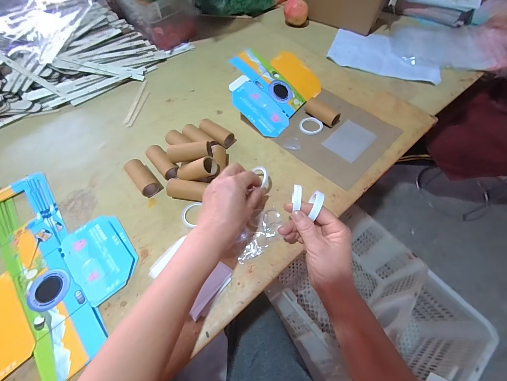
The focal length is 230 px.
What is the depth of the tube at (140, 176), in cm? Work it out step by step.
Edges: (130, 160), (155, 194)
True size ≈ 7.9 cm
Apparent size = √((155 - 130)² + (194 - 160)²) = 42 px
Depth = focal length × true size / apparent size = 230 × 7.9 / 42 = 43.3 cm
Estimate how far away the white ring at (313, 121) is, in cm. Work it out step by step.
Edges: (299, 125), (323, 125)
True size ≈ 5.2 cm
Apparent size = 323 - 299 = 24 px
Depth = focal length × true size / apparent size = 230 × 5.2 / 24 = 49.8 cm
